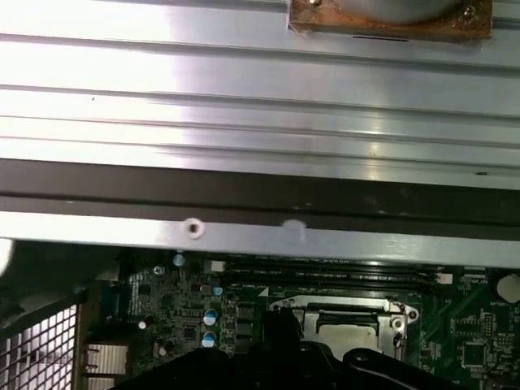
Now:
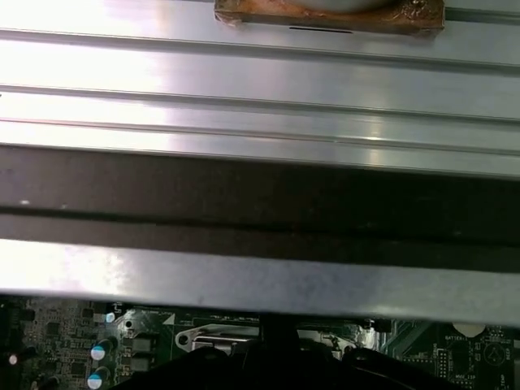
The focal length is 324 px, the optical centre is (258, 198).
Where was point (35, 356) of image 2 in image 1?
[153, 323]
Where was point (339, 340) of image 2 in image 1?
[405, 306]
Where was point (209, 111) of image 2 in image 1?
[283, 112]
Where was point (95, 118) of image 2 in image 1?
[183, 118]
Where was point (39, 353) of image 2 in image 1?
[156, 320]
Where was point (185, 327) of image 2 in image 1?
[278, 298]
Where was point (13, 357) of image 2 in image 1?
[142, 323]
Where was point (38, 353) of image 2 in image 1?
[156, 321]
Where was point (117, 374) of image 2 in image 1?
[222, 336]
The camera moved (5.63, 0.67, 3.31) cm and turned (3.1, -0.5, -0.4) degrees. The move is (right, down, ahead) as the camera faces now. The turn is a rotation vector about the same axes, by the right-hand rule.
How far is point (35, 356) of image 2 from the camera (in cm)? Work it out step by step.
Match in image 1: (153, 323)
Lens distortion: small
With the camera's turn undone = (153, 323) rotated by (-3.1, 0.5, 0.4) degrees = (153, 342)
Disparity in x = 153 − 35 = 118 px
Pixels from centre = 153 − 258 = -105 px
Depth = (focal length × move right − pixels from centre × move ahead) ÷ disparity = (324 × 5.63 − (-105) × 3.31) ÷ 118 = (1824.12 − (-347.55)) ÷ 118 = 2171.67 ÷ 118 = 18.4 cm
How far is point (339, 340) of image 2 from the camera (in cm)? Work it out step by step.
Match in image 1: (405, 306)
Lens distortion: small
With the camera's turn undone = (405, 306) rotated by (-3.1, 0.5, 0.4) degrees = (411, 327)
Disparity in x = 411 − 339 = 72 px
Pixels from centre = 411 − 258 = 153 px
Depth = (focal length × move right − pixels from centre × move ahead) ÷ disparity = (324 × 5.63 − 153 × 3.31) ÷ 72 = (1824.12 − 506.43) ÷ 72 = 1317.69 ÷ 72 = 18.3 cm
